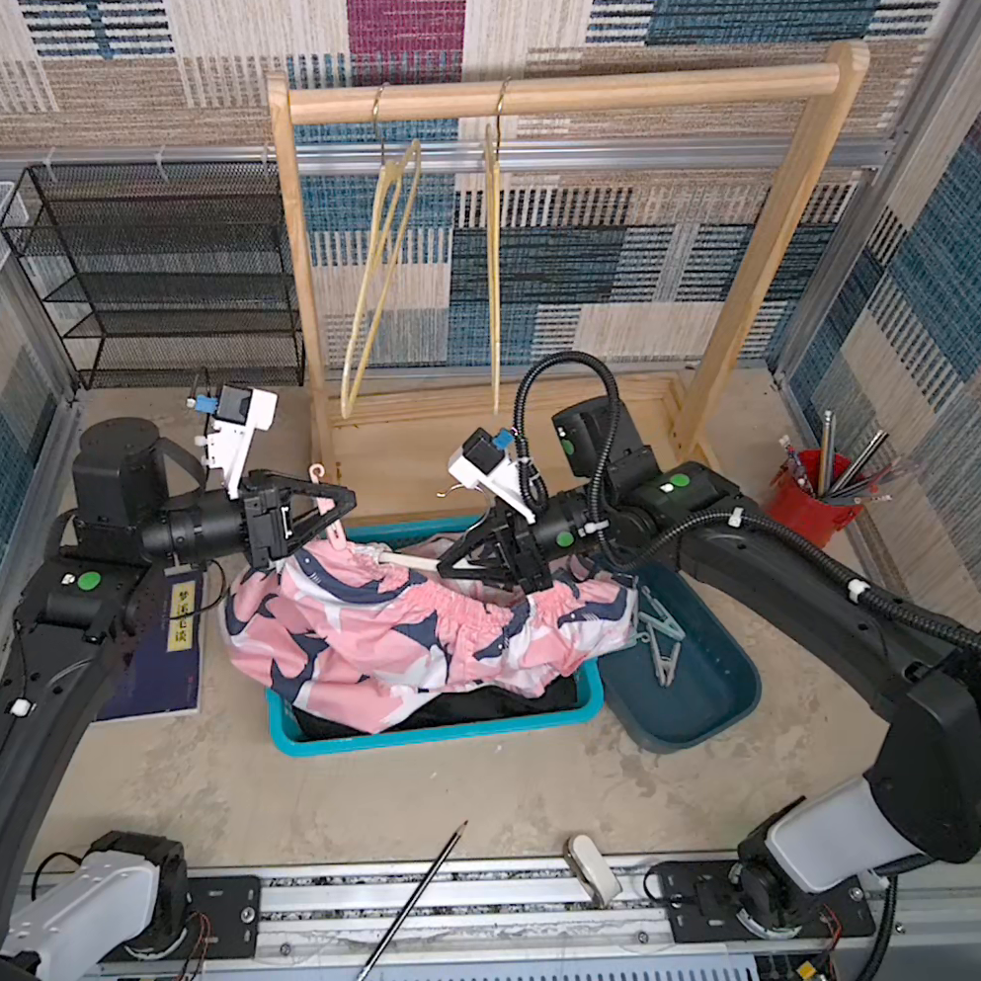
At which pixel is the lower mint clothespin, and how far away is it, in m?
(659, 616), 0.941 m
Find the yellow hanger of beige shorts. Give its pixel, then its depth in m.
(378, 276), 1.135 m
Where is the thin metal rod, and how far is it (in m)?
(448, 851), 0.790 m
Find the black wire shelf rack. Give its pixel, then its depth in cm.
(152, 275), 111.6 cm
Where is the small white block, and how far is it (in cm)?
(594, 873), 75.2 cm
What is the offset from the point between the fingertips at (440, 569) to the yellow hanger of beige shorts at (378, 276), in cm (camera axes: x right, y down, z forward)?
-7.1, -37.8, 40.0
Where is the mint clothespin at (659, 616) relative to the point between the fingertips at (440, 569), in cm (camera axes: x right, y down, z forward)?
28.7, 9.4, 20.5
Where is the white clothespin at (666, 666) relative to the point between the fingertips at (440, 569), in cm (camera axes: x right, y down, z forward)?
28.0, 14.3, 16.3
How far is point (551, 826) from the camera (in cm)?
80.7
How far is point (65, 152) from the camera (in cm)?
94.2
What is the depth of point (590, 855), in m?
0.759
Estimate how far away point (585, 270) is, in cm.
113.4
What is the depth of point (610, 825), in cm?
80.7
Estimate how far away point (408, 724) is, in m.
0.775
